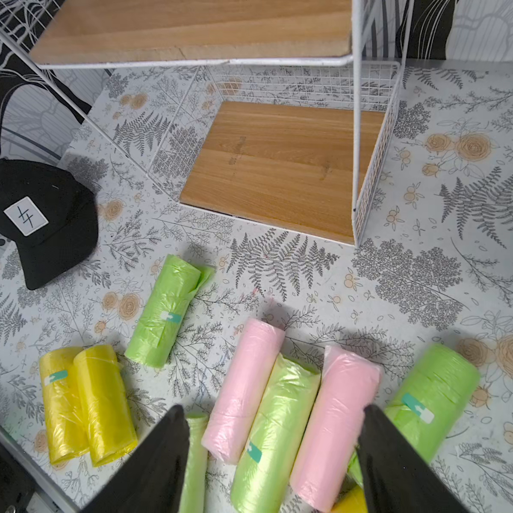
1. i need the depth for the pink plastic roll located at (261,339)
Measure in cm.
32.7 centimetres.
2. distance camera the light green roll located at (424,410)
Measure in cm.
26.1 centimetres.
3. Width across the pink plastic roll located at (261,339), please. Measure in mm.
46 millimetres.
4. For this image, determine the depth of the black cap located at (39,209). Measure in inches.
19.2 inches.
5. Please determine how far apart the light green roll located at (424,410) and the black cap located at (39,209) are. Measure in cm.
61.6 centimetres.
